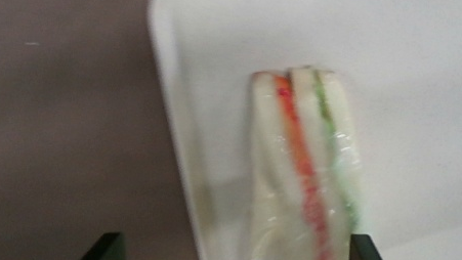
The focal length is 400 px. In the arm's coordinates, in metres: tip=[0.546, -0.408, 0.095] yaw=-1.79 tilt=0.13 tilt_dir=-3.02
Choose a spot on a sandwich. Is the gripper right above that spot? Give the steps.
Sandwich: at (303, 201)
Spot straight below the gripper: (243, 156)
Gap right in the image: about 0.038 m
Gap up in the image: about -0.031 m
Image right, in the arm's axes = (cos(yaw), sin(yaw)) = (cos(-1.79), sin(-1.79)) = (-0.217, -0.976)
Image up, in the arm's axes = (-sin(yaw), cos(yaw)) = (0.976, -0.217)
Move = gap right * image right + gap up * image up = 0.038 * (-0.217, -0.976) + (-0.031) * (0.976, -0.217) = (-0.039, -0.030) m
Target = tip + move = (0.546, -0.408) + (-0.039, -0.030) = (0.507, -0.438) m
Distance to move = sqrt((-0.039)^2 + (-0.030)^2) = 0.049 m
Lined up (within 0.02 m)? 0.049 >= 0.02, so no
